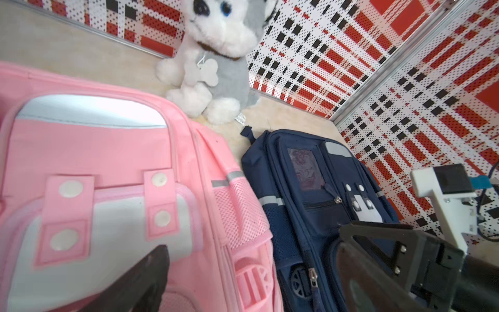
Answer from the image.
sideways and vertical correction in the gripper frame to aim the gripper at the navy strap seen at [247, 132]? left by 0.6 cm, down by 3.1 cm
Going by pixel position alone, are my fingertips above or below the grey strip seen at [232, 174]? below
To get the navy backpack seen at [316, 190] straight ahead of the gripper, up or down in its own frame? down
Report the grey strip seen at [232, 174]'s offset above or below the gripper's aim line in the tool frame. down by 3.5 cm
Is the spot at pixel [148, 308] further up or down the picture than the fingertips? down
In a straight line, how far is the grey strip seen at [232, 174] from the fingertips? roughly 13.2 cm
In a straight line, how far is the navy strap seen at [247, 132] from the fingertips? roughly 26.2 cm
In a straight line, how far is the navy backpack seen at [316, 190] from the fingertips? roughly 24.6 cm
